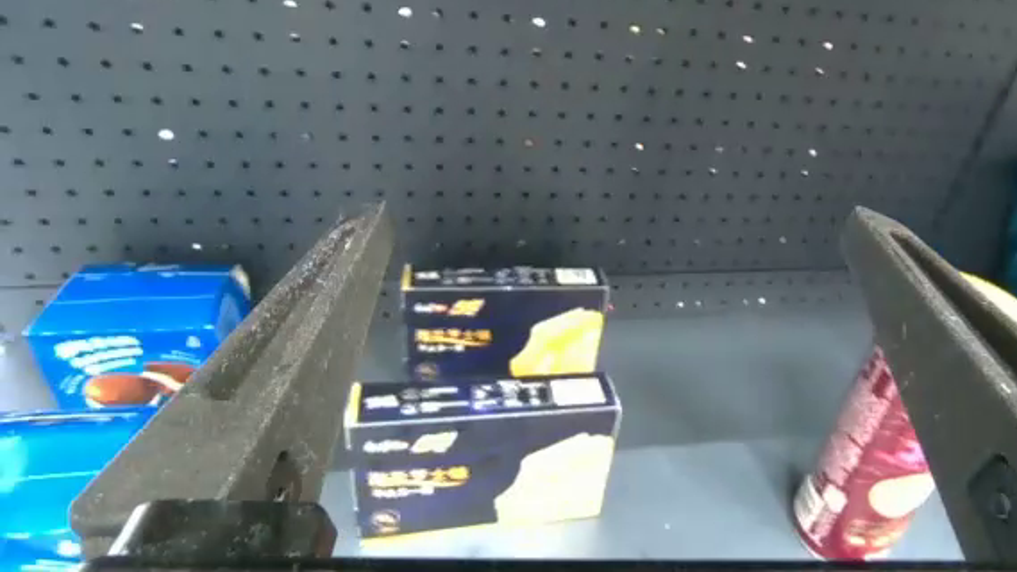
Q: What's the range from the camera to the navy biscuit box at pixel (478, 453)? Answer in a sentence.
A: The navy biscuit box at pixel (478, 453) has a depth from the camera of 0.390 m.
Q: Actual length of the navy biscuit box at pixel (478, 453), please. Answer in a sentence.
A: Based on the photo, the length of the navy biscuit box at pixel (478, 453) is estimated at 0.173 m.
Q: How far away does the can at pixel (864, 492) sit from the point where this was shot? Answer in a sentence.
A: Judging by eye, the can at pixel (864, 492) is 0.400 m from the camera.
